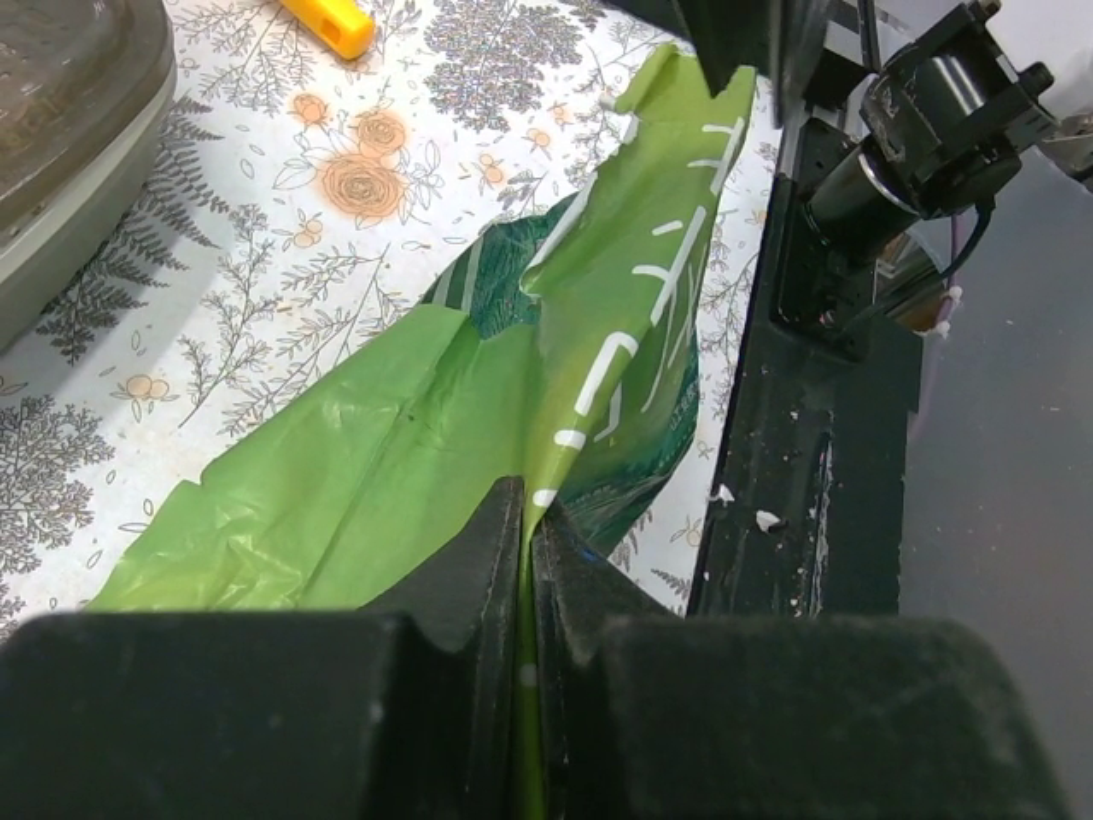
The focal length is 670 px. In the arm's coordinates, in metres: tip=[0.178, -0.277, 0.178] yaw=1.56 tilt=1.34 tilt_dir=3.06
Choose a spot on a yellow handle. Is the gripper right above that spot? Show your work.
Yellow handle: at (350, 33)
Spot straight below the gripper: (526, 497)
Gap right in the image ≈ -0.067 m
Gap up in the image ≈ 0.305 m
Image right, in the arm's axes = (cos(yaw), sin(yaw)) = (cos(1.56), sin(1.56)) = (0.011, 1.000)
Image up, in the arm's axes = (-sin(yaw), cos(yaw)) = (-1.000, 0.011)
Move = gap right · image right + gap up · image up = -0.067 · (0.011, 1.000) + 0.305 · (-1.000, 0.011) = (-0.306, -0.064) m
Goal = tip + move = (0.178, -0.277) + (-0.306, -0.064) = (-0.128, -0.341) m
Length of the move = √((-0.306)² + (-0.064)²) = 0.313 m
Lined up (within 0.02 m)? 0.313 ≥ 0.02, so no
